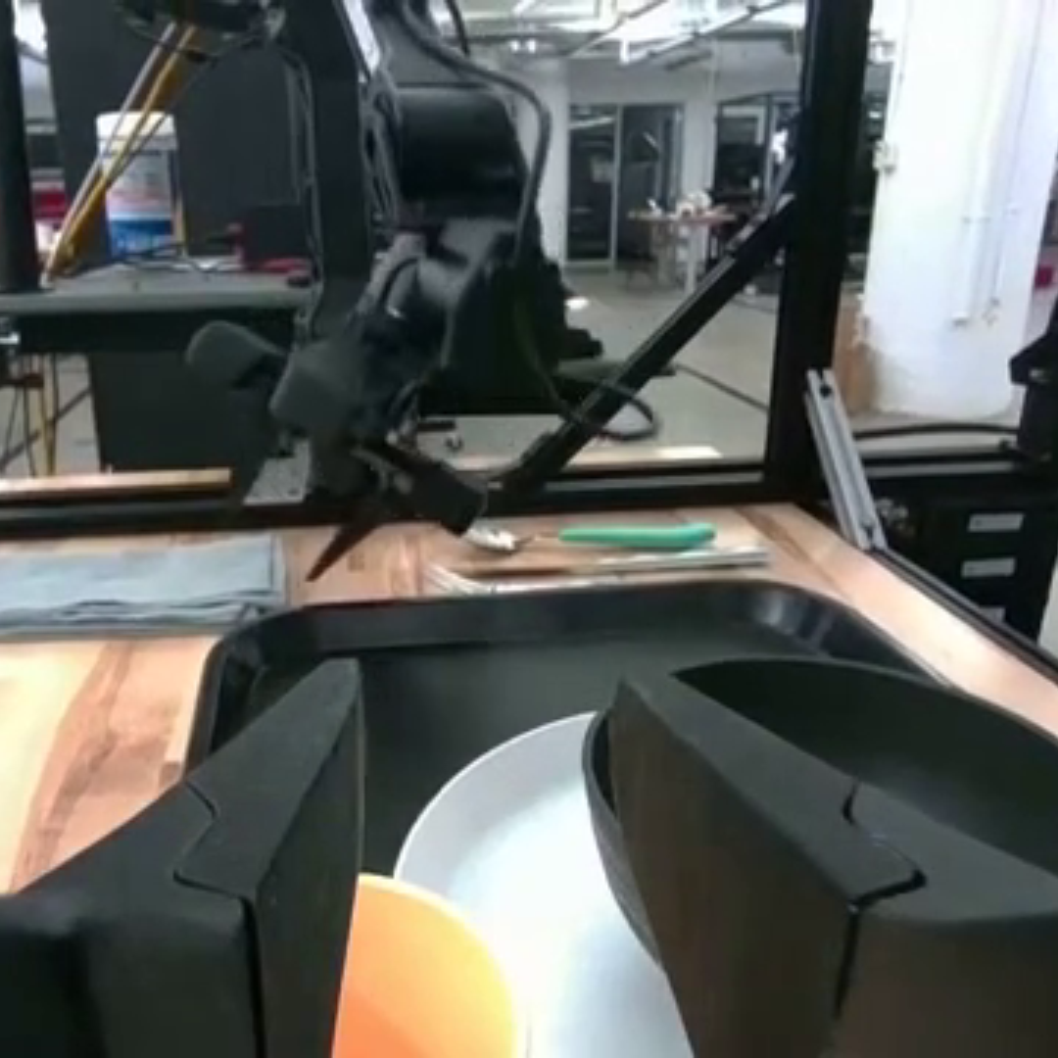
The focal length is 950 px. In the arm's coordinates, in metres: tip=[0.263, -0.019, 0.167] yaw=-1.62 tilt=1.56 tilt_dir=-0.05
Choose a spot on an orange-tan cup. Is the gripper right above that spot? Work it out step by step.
Orange-tan cup: pixel (430, 1003)
Where the gripper would land: below the image
Error right in the image ≈ -0.006 m
Error up in the image ≈ 0.068 m
Image right, in the arm's axes = (cos(yaw), sin(yaw)) = (cos(-1.62), sin(-1.62)) = (-0.049, -0.999)
Image up, in the arm's axes = (-sin(yaw), cos(yaw)) = (0.999, -0.049)
Move = error right · image right + error up · image up = -0.006 · (-0.049, -0.999) + 0.068 · (0.999, -0.049) = (0.068, 0.003) m
Target = tip + move = (0.263, -0.019) + (0.068, 0.003) = (0.331, -0.016) m
Length of the move = √(0.068² + 0.003²) = 0.068 m
Lined up (within 0.02 m)? 0.068 ≥ 0.02, so no
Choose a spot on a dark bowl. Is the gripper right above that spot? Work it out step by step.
Dark bowl: pixel (938, 747)
Where the gripper would land: below the image
Error right in the image ≈ 0.170 m
Error up in the image ≈ 0.183 m
Image right, in the arm's axes = (cos(yaw), sin(yaw)) = (cos(-1.62), sin(-1.62)) = (-0.049, -0.999)
Image up, in the arm's axes = (-sin(yaw), cos(yaw)) = (0.999, -0.049)
Move = error right · image right + error up · image up = 0.170 · (-0.049, -0.999) + 0.183 · (0.999, -0.049) = (0.174, -0.179) m
Target = tip + move = (0.263, -0.019) + (0.174, -0.179) = (0.437, -0.198) m
Length of the move = √(0.174² + (-0.179)²) = 0.250 m
Lined up (within 0.02 m)? 0.250 ≥ 0.02, so no
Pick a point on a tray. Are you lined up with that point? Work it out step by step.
Tray: pixel (489, 665)
Where the gripper would land: below the image
Error right in the image ≈ 0.034 m
Error up in the image ≈ 0.383 m
Image right, in the arm's axes = (cos(yaw), sin(yaw)) = (cos(-1.62), sin(-1.62)) = (-0.049, -0.999)
Image up, in the arm's axes = (-sin(yaw), cos(yaw)) = (0.999, -0.049)
Move = error right · image right + error up · image up = 0.034 · (-0.049, -0.999) + 0.383 · (0.999, -0.049) = (0.381, -0.053) m
Target = tip + move = (0.263, -0.019) + (0.381, -0.053) = (0.644, -0.072) m
Length of the move = √(0.381² + (-0.053)²) = 0.385 m
Lined up (within 0.02 m)? 0.385 ≥ 0.02, so no
